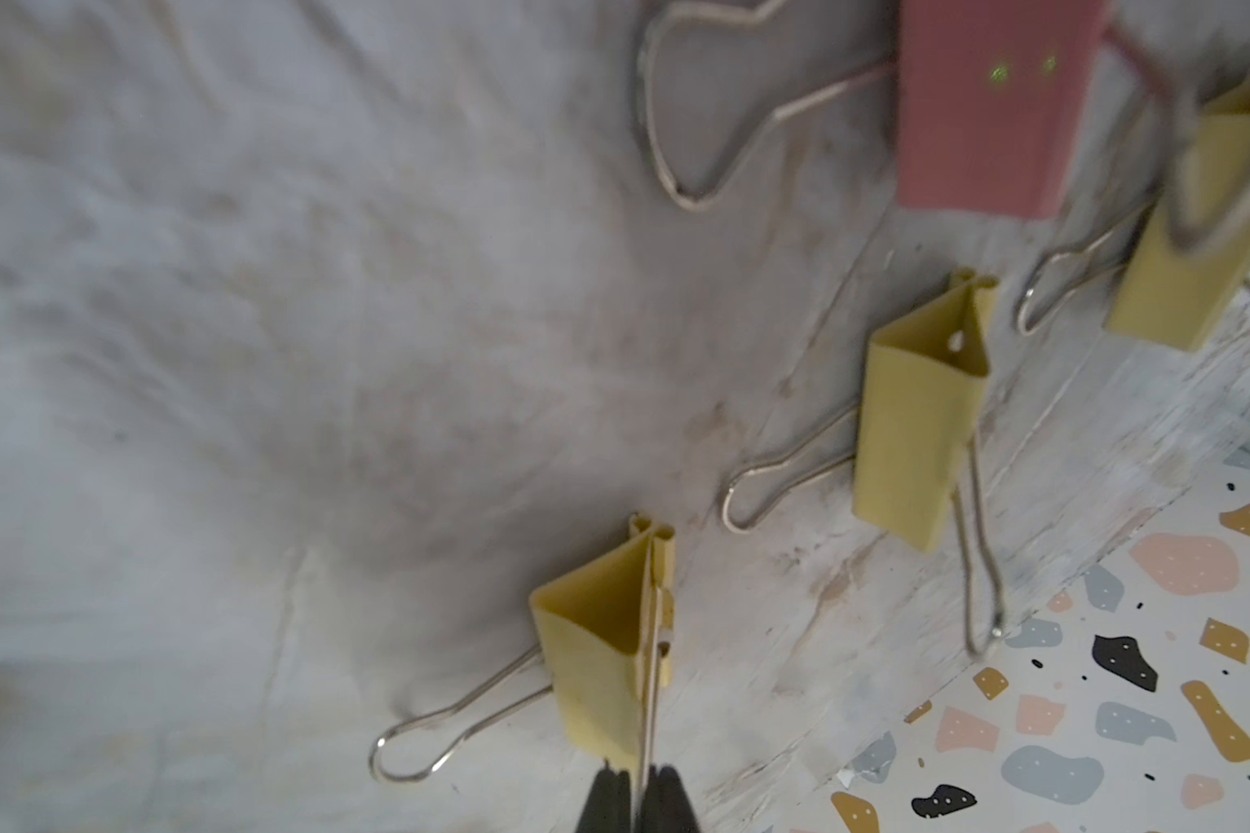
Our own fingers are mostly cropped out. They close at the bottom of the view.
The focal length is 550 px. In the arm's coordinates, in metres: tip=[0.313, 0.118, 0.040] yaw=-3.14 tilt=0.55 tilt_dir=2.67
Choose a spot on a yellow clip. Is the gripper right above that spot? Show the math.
Yellow clip: at (594, 658)
Where the gripper would land: (618, 745)
Gap right in the picture ≈ 0.000 m
Gap up in the picture ≈ 0.017 m
Picture right, in the arm's axes = (cos(yaw), sin(yaw)) = (cos(-3.14), sin(-3.14)) = (-1.000, -0.002)
Picture up, in the arm's axes = (-sin(yaw), cos(yaw)) = (0.002, -1.000)
Move = gap right × picture right + gap up × picture up = 0.000 × (-1.000, -0.002) + 0.017 × (0.002, -1.000) = (0.000, -0.017) m
New position = tip + move = (0.313, 0.118) + (0.000, -0.017) = (0.313, 0.101) m
Distance to move = √(0.000² + (-0.017)²) = 0.017 m
Lined up (within 0.02 m)? 0.017 < 0.02, so yes
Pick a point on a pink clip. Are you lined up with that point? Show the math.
Pink clip: at (984, 107)
Where the gripper would land: (618, 745)
Gap right in the picture ≈ 0.053 m
Gap up in the picture ≈ 0.090 m
Picture right, in the arm's axes = (cos(yaw), sin(yaw)) = (cos(-3.14), sin(-3.14)) = (-1.000, -0.002)
Picture up, in the arm's axes = (-sin(yaw), cos(yaw)) = (0.002, -1.000)
Move = gap right × picture right + gap up × picture up = 0.053 × (-1.000, -0.002) + 0.090 × (0.002, -1.000) = (-0.053, -0.090) m
New position = tip + move = (0.313, 0.118) + (-0.053, -0.090) = (0.260, 0.028) m
Distance to move = √((-0.053)² + (-0.090)²) = 0.104 m
Lined up (within 0.02 m)? 0.104 ≥ 0.02, so no
